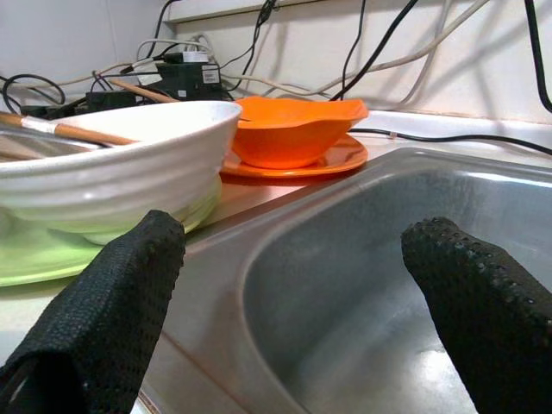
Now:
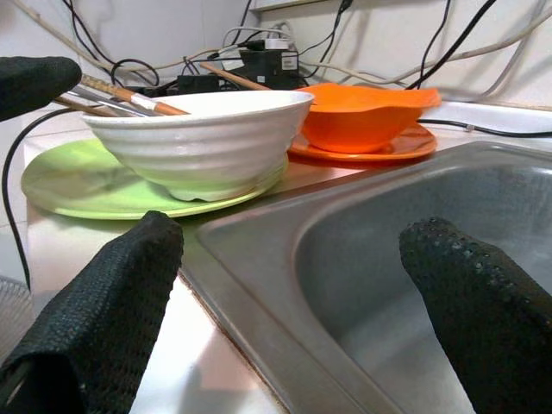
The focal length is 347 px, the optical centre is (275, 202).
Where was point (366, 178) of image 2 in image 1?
[306, 195]
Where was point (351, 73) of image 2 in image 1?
[275, 85]
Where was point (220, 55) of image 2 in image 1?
[134, 69]
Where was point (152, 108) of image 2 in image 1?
[51, 131]
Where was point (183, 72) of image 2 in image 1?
[92, 89]
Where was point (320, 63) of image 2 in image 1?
[242, 76]
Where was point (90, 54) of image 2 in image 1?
out of view
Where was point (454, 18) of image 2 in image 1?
[368, 32]
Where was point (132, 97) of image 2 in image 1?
[23, 120]
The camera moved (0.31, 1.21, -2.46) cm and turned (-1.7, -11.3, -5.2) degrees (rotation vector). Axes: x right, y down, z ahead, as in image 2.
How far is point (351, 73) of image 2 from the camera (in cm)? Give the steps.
Match in image 1: (275, 85)
Lens distortion: small
With the camera's turn undone = (275, 85) rotated by (1.7, 11.3, 5.2) degrees = (356, 74)
Disparity in x = 356 - 351 = 5 px, too small to triangulate
Estimated depth ≈ 65.6 cm
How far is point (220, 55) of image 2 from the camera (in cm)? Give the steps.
Match in image 1: (134, 69)
Lens distortion: small
With the camera's turn undone = (134, 69) rotated by (1.7, 11.3, 5.2) degrees = (220, 56)
Disparity in y = 56 - 55 = 1 px, too small to triangulate
Estimated depth ≈ 74.0 cm
